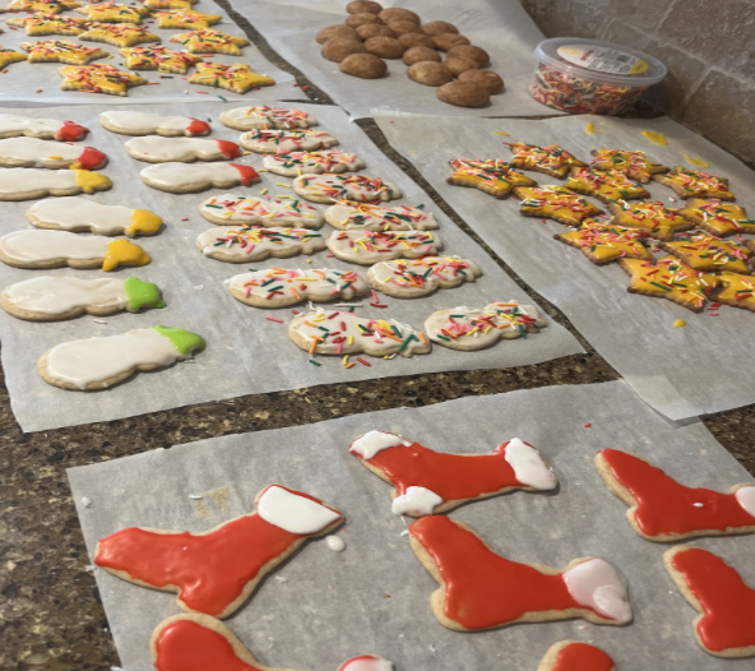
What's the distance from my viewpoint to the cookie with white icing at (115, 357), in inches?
The cookie with white icing at (115, 357) has a depth from the camera of 22 in.
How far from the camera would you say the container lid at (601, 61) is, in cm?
The container lid at (601, 61) sits 91 cm from the camera.
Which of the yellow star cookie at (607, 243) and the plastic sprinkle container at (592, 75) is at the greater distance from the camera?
Between the yellow star cookie at (607, 243) and the plastic sprinkle container at (592, 75), the one lying at greater depth is the plastic sprinkle container.
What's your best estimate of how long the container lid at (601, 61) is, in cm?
Along its longest axis, the container lid at (601, 61) measures 11 cm.
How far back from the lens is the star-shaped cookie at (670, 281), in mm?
The depth of the star-shaped cookie at (670, 281) is 695 mm.
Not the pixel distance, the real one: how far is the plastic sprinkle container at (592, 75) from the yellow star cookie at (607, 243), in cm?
The actual distance between the plastic sprinkle container at (592, 75) and the yellow star cookie at (607, 243) is close to 23 cm.
